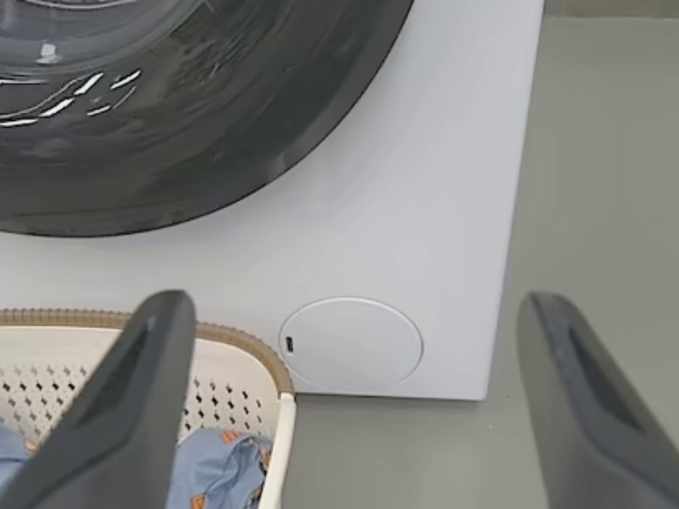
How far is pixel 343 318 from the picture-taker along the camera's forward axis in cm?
58.6

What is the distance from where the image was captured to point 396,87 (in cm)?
45.7

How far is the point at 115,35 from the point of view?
46.2cm

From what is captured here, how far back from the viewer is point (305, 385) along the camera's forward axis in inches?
25.25

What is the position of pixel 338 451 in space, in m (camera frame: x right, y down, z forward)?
(-0.001, 0.145, 0.628)

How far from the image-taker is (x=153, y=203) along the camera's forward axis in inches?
18.52

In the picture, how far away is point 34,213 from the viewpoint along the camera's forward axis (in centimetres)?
48.4

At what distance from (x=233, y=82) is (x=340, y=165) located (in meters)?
0.096

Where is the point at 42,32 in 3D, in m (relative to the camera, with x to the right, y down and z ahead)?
(-0.175, -0.130, 0.475)

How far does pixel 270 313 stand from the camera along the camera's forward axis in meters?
0.589

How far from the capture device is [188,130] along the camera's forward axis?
0.443 metres

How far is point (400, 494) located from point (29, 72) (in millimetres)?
376

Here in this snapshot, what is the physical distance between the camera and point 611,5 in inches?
46.07

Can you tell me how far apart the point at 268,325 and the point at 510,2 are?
289 millimetres

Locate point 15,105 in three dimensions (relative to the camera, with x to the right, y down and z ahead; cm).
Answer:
(-18.3, -8.3, 45.8)

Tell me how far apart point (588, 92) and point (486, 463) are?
569 millimetres

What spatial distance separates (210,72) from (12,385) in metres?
0.294
